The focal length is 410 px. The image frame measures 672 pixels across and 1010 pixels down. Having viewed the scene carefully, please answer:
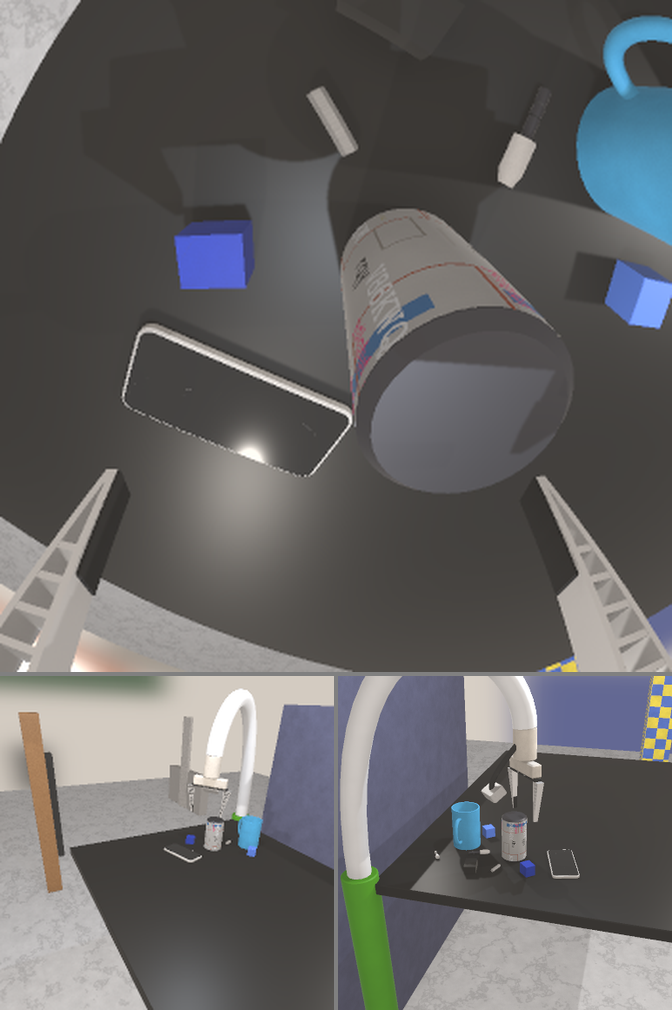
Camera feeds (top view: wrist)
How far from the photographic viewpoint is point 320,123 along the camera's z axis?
0.176m

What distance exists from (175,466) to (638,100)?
366 millimetres

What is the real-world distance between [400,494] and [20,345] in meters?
0.306

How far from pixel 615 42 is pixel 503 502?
1.082 ft

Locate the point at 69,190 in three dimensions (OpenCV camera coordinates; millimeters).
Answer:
(-142, -83, 182)

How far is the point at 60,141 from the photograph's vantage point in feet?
0.551

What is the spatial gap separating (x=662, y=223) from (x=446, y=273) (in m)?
0.117

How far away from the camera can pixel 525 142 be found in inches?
6.67

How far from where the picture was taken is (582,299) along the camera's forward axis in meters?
0.223

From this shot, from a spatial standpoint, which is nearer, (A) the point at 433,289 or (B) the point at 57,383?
(A) the point at 433,289

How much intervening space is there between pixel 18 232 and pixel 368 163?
0.206 m

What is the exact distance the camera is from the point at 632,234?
0.662 feet

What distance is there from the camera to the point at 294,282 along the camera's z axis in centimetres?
21.6

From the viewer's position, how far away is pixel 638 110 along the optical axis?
130 millimetres

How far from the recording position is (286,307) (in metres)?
0.223

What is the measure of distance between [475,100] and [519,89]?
0.026 m

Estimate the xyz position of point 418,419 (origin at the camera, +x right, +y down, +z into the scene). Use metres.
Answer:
(0.022, 0.022, 0.105)

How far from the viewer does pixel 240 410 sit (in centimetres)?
24.7

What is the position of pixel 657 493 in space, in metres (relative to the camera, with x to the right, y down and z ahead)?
(0.356, 0.158, 0.330)
